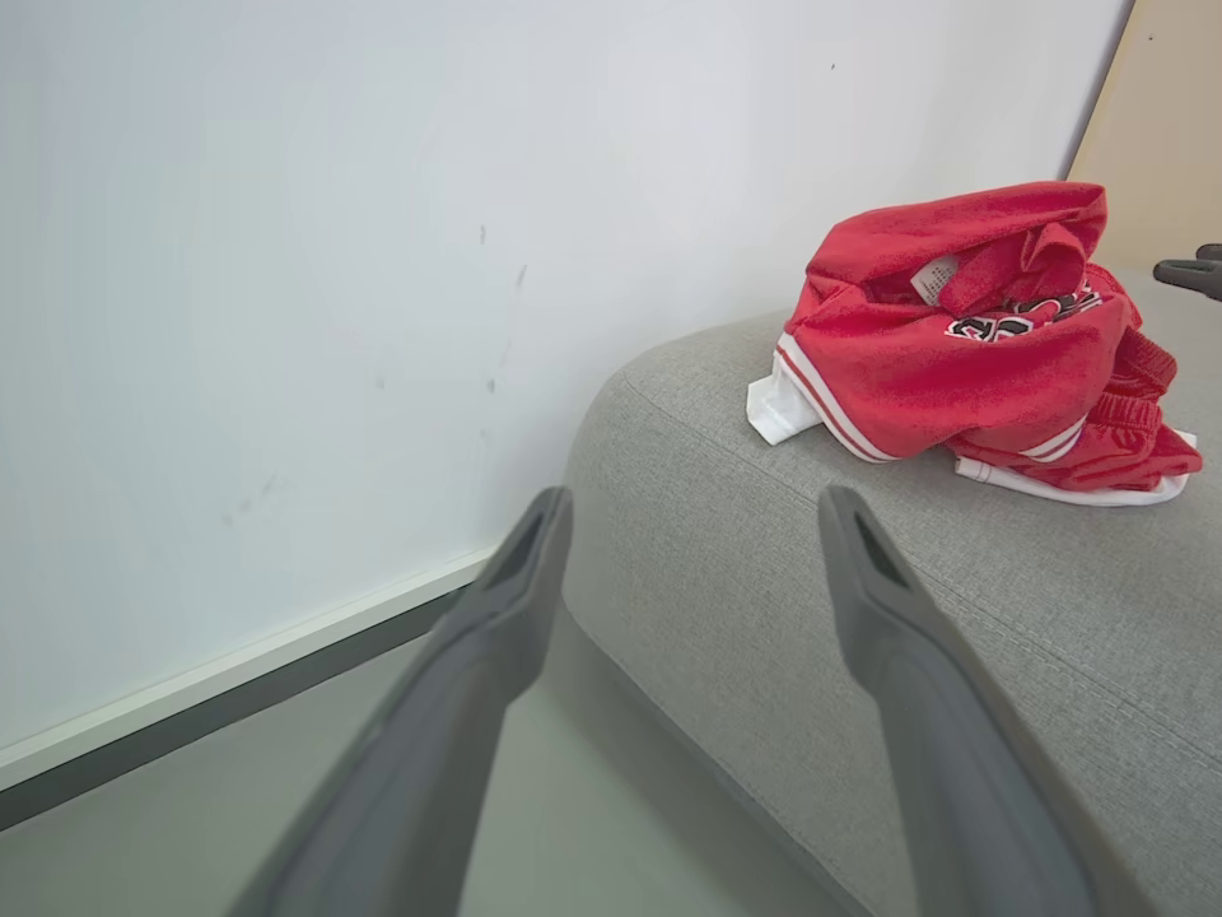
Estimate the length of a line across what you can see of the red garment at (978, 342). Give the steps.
Physical span ≈ 15.1 cm
Edge pixels: (953, 198), (1000, 466)
Apparent span = √((1000 − 953)² + (466 − 198)²) = 272 px
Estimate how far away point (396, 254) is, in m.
0.419
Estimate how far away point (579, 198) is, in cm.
50.2
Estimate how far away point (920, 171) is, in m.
0.852
